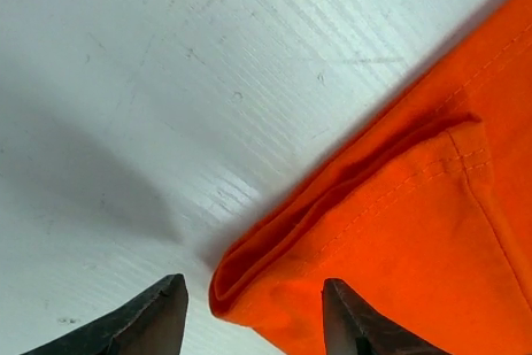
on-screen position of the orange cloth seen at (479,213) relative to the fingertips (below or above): above
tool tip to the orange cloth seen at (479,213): 0.09 m
